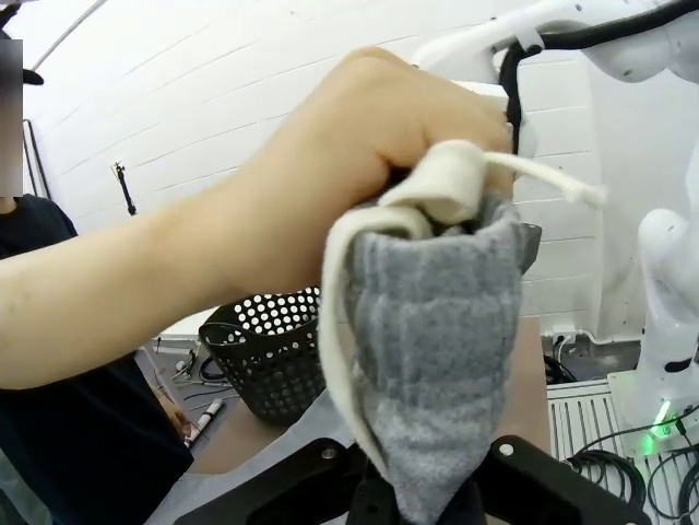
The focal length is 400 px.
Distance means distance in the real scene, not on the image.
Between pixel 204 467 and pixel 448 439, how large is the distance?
66.7cm

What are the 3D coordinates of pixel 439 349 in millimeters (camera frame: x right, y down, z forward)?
(16, 15, 69)

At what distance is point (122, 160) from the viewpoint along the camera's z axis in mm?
2153

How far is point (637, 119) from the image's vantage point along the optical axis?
1240 mm

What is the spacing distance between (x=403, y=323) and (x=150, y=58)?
2.356 metres

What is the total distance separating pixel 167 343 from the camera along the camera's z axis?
2.913 metres

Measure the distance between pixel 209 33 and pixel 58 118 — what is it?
150.0 cm

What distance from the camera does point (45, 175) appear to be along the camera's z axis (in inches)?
96.96

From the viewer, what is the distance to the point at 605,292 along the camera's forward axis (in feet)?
5.369

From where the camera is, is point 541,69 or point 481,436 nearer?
point 481,436

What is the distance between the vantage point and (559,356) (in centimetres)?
178.6

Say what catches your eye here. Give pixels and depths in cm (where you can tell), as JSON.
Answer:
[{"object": "grey fabric", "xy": [437, 361], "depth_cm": 7.0}, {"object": "white drawstring", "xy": [537, 168]}]

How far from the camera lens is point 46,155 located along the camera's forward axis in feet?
7.762

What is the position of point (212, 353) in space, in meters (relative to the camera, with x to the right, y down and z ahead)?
(-0.220, 0.140, 0.607)

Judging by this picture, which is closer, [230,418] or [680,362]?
[680,362]

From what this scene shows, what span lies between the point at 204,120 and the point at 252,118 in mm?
296

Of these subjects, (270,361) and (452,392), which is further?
(270,361)

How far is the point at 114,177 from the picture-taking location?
223.6cm
